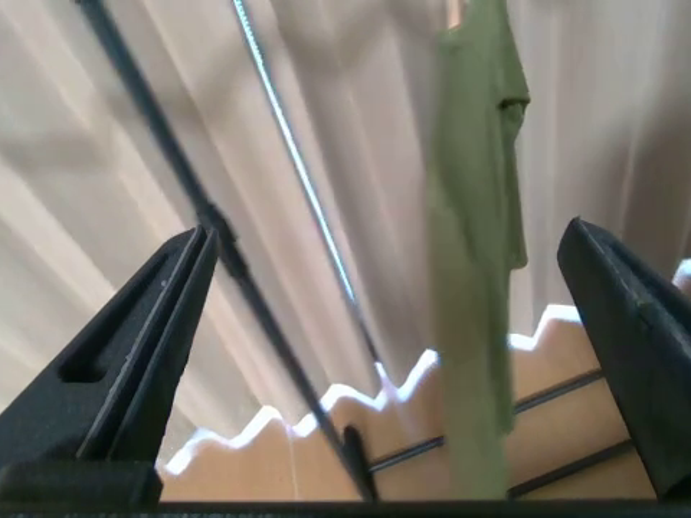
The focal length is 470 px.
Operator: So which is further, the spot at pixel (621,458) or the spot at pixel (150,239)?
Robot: The spot at pixel (621,458)
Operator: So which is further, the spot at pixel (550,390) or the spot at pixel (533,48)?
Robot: The spot at pixel (550,390)
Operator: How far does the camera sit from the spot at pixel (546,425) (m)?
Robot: Approximately 1.058 metres
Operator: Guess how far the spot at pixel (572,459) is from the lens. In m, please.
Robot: Approximately 0.996 metres
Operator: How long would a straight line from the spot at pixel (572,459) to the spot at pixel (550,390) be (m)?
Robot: Approximately 0.159 metres
